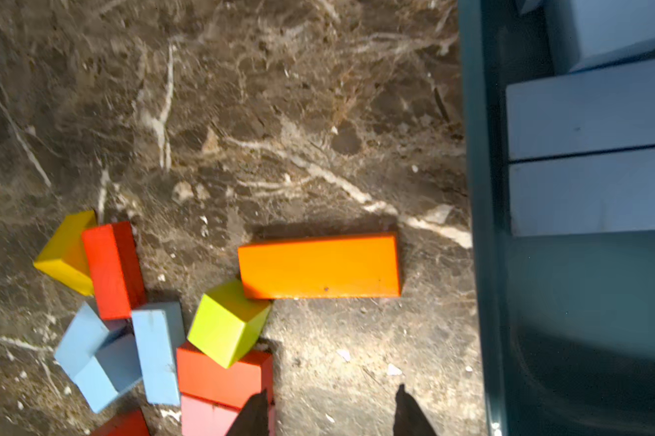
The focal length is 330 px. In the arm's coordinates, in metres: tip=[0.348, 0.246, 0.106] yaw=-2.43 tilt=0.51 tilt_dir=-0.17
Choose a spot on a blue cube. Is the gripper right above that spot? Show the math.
Blue cube: at (108, 376)
Where the gripper would land: (385, 306)
Error right in the image ≈ -0.171 m
Error up in the image ≈ -0.054 m
Image right, in the arm's axes = (cos(yaw), sin(yaw)) = (cos(-2.43), sin(-2.43)) = (-0.757, -0.653)
Image up, in the arm's axes = (-sin(yaw), cos(yaw)) = (0.653, -0.757)
Move = error right × image right + error up × image up = -0.171 × (-0.757, -0.653) + (-0.054) × (0.653, -0.757) = (0.094, 0.153) m
New position = tip + move = (0.348, 0.246) + (0.094, 0.153) = (0.442, 0.399) m
Distance to move = √(0.094² + 0.153²) = 0.180 m
Lined up (within 0.02 m)? 0.180 ≥ 0.02, so no
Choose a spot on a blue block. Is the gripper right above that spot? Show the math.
Blue block: at (158, 319)
Where the gripper would land: (385, 306)
Error right in the image ≈ -0.142 m
Error up in the image ≈ -0.019 m
Image right, in the arm's axes = (cos(yaw), sin(yaw)) = (cos(-2.43), sin(-2.43)) = (-0.757, -0.653)
Image up, in the arm's axes = (-sin(yaw), cos(yaw)) = (0.653, -0.757)
Move = error right × image right + error up × image up = -0.142 × (-0.757, -0.653) + (-0.019) × (0.653, -0.757) = (0.095, 0.107) m
New position = tip + move = (0.348, 0.246) + (0.095, 0.107) = (0.443, 0.353) m
Distance to move = √(0.095² + 0.107²) = 0.143 m
Lined up (within 0.02 m)? 0.143 ≥ 0.02, so no
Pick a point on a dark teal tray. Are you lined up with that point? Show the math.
Dark teal tray: at (646, 339)
Where the gripper would land: (385, 306)
Error right in the image ≈ 0.112 m
Error up in the image ≈ 0.000 m
Image right, in the arm's axes = (cos(yaw), sin(yaw)) = (cos(-2.43), sin(-2.43)) = (-0.757, -0.653)
Image up, in the arm's axes = (-sin(yaw), cos(yaw)) = (0.653, -0.757)
Move = error right × image right + error up × image up = 0.112 × (-0.757, -0.653) + 0.000 × (0.653, -0.757) = (-0.085, -0.073) m
New position = tip + move = (0.348, 0.246) + (-0.085, -0.073) = (0.263, 0.173) m
Distance to move = √((-0.085)² + (-0.073)²) = 0.112 m
Lined up (within 0.02 m)? 0.112 ≥ 0.02, so no
